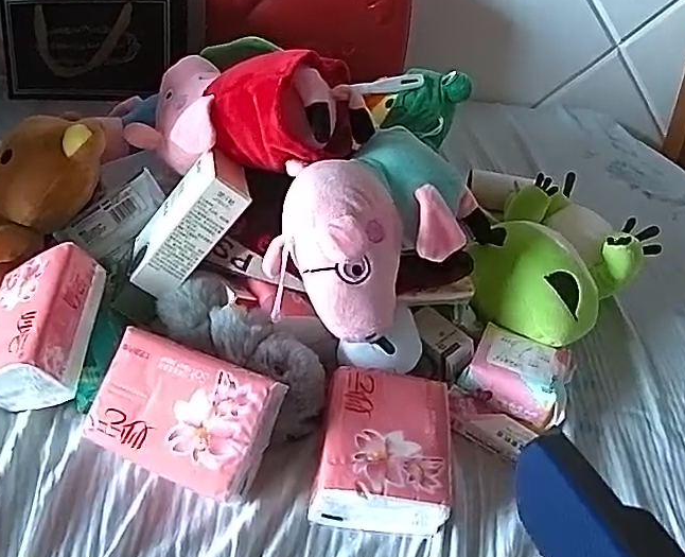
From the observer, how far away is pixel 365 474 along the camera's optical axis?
0.408 m

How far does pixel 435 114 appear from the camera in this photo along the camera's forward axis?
722 mm

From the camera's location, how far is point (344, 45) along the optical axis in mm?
876

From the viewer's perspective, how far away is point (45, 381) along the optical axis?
0.414m

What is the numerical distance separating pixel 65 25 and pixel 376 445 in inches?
30.00

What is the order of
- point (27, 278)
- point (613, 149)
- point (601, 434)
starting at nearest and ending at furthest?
point (27, 278)
point (601, 434)
point (613, 149)

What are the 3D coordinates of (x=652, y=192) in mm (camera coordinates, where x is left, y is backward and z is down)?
(-476, -907, -122)

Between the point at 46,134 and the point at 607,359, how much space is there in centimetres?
55.5

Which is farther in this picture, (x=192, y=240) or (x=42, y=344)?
(x=192, y=240)

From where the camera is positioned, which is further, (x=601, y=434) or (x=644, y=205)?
(x=644, y=205)

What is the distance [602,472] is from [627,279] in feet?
0.616

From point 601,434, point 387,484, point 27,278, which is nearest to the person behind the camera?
point 387,484

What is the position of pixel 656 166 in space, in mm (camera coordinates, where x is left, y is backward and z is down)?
(-529, -987, -177)

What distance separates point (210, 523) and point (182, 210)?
0.227 m

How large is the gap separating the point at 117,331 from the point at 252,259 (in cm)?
12.0

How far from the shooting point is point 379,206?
45.7 centimetres

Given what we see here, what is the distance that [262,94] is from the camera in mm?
458

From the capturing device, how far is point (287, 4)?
833mm

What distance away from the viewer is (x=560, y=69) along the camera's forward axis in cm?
109.5

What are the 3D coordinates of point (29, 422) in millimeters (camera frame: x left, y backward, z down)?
(234, -446, 113)

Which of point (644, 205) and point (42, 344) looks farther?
point (644, 205)

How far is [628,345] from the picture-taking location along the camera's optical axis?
620mm

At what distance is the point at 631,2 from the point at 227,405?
1035 millimetres
